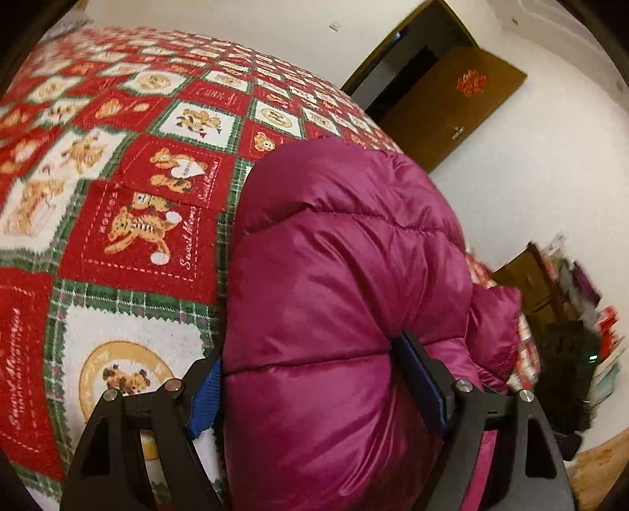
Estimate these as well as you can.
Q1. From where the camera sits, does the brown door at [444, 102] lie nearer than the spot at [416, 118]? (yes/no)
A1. yes

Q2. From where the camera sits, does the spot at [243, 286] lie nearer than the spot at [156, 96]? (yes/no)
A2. yes

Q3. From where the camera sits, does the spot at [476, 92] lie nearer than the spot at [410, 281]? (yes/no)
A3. no

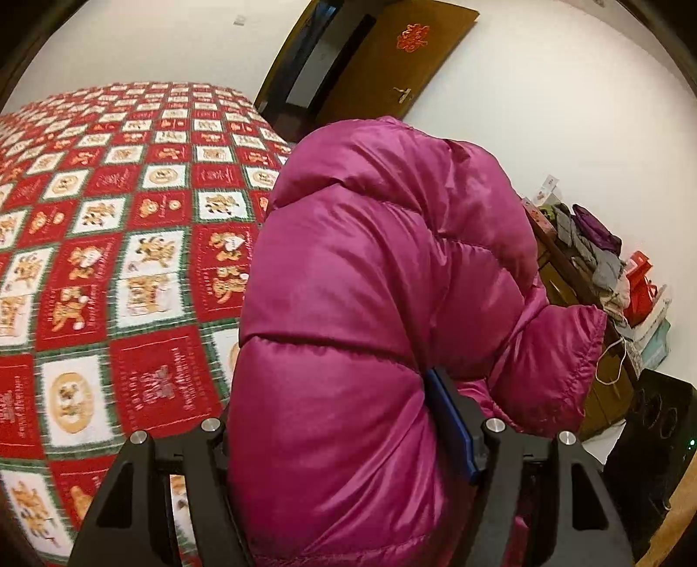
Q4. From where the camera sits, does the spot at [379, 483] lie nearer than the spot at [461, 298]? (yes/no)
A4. yes

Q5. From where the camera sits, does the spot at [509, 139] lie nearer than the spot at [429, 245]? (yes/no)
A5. no

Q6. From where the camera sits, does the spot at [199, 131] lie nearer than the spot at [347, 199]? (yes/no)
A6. no

